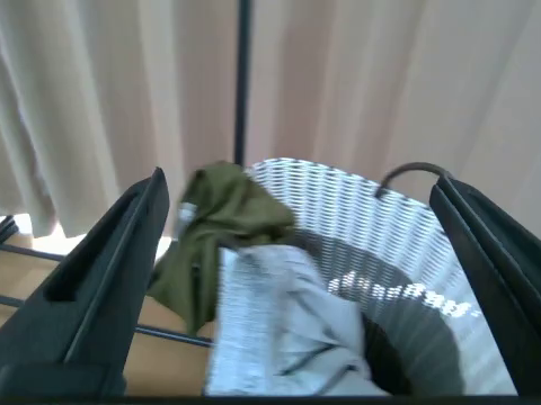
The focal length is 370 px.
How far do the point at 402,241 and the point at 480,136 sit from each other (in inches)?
13.57

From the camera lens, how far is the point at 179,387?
74.0cm

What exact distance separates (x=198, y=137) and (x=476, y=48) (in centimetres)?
59.7

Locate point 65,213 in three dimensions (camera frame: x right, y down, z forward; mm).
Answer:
(-536, 28, 956)

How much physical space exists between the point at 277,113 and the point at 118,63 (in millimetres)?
330

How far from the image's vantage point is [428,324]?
0.574 m

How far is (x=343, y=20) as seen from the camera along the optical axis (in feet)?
2.213

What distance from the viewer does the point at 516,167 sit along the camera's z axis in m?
0.745

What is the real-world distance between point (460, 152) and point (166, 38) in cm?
66.3

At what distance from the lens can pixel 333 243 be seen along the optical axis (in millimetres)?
706

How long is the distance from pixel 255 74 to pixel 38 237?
0.758m

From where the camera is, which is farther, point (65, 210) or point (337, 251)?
point (65, 210)

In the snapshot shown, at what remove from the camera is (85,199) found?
950 millimetres

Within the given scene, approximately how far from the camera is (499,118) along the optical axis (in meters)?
0.723

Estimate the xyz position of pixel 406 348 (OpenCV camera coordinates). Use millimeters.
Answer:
(235, 253, 630)

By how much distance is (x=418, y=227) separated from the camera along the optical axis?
0.567 metres

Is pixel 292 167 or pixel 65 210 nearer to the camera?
pixel 292 167

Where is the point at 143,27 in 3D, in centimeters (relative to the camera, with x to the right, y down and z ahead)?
(-23.9, -33.0, 68.5)

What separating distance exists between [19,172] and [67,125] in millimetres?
207

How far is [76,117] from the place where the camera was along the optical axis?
0.810m
